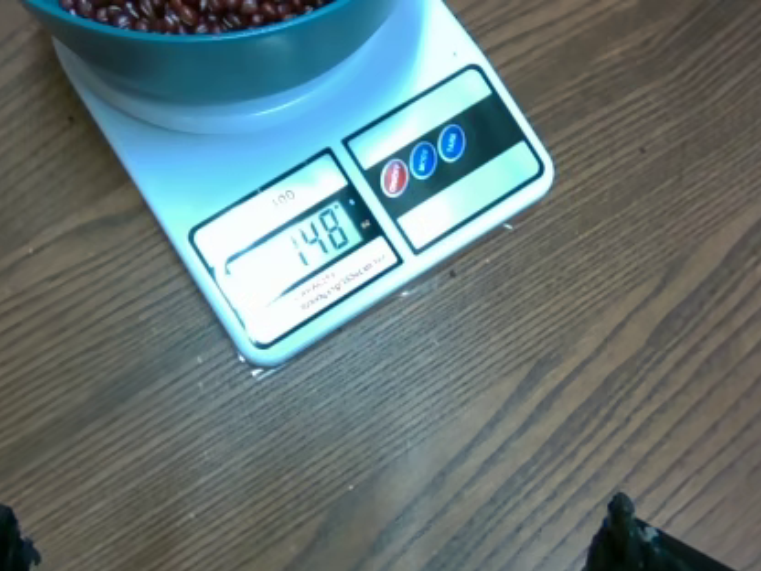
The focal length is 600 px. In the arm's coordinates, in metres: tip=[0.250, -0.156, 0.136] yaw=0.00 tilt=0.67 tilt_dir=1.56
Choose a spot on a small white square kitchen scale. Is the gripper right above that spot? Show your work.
Small white square kitchen scale: pixel (321, 185)
Going straight down, the gripper lands at: (310, 492)
Offset right in the picture ≈ 0.003 m
Offset up in the picture ≈ 0.121 m
Picture right, in the arm's axes = (cos(yaw), sin(yaw)) = (cos(0.00), sin(0.00)) = (1.000, 0.000)
Picture up, in the arm's axes = (-sin(yaw), cos(yaw)) = (0.000, 1.000)
Move = offset right × picture right + offset up × picture up = 0.003 × (1.000, 0.000) + 0.121 × (0.000, 1.000) = (0.003, 0.121) m
Target = tip + move = (0.250, -0.156) + (0.003, 0.121) = (0.253, -0.035) m
Length of the move = √(0.003² + 0.121²) = 0.121 m
Lined up (within 0.02 m)? 0.121 ≥ 0.02, so no
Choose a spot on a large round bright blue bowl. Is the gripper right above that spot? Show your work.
Large round bright blue bowl: pixel (227, 66)
Going straight down, the gripper lands at: (310, 492)
Offset right in the picture ≈ -0.026 m
Offset up in the picture ≈ 0.127 m
Picture right, in the arm's axes = (cos(yaw), sin(yaw)) = (cos(0.00), sin(0.00)) = (1.000, 0.000)
Picture up, in the arm's axes = (-sin(yaw), cos(yaw)) = (0.000, 1.000)
Move = offset right × picture right + offset up × picture up = -0.026 × (1.000, 0.000) + 0.127 × (0.000, 1.000) = (-0.026, 0.127) m
Target = tip + move = (0.250, -0.156) + (-0.026, 0.127) = (0.224, -0.029) m
Length of the move = √((-0.026)² + 0.127²) = 0.130 m
Lined up (within 0.02 m)? 0.130 ≥ 0.02, so no
